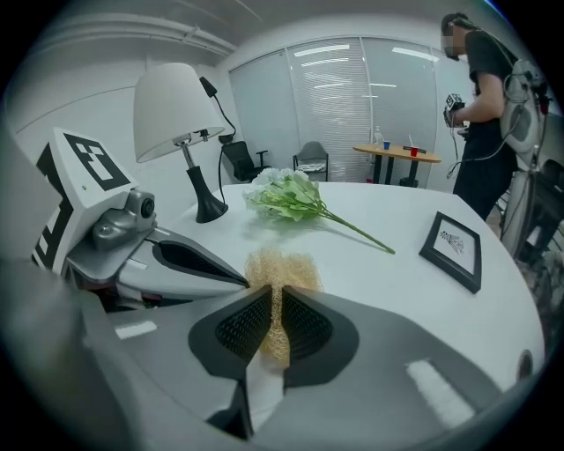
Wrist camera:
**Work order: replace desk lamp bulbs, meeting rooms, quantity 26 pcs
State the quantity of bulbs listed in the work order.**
26 pcs

**Out of the sponge at (x=280, y=269) and the spot at pixel (x=258, y=309), which is closer in?**
The spot at pixel (x=258, y=309).

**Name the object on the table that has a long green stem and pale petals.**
It is a flower, apparently artificial.

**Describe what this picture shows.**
A gripper holds a tan, fibrous object over a white table with a lamp, an artificial flower and a picture frame, while a person stands in the background of the room.

**The spot at pixel (x=305, y=299) and the spot at pixel (x=188, y=120): which one is nearer to the camera?**
The spot at pixel (x=305, y=299).

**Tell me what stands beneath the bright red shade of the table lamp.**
The lampshade is white, not red; its base is black.

**What distance separates the spot at pixel (x=287, y=322) from the camera?**
9.0 centimetres.

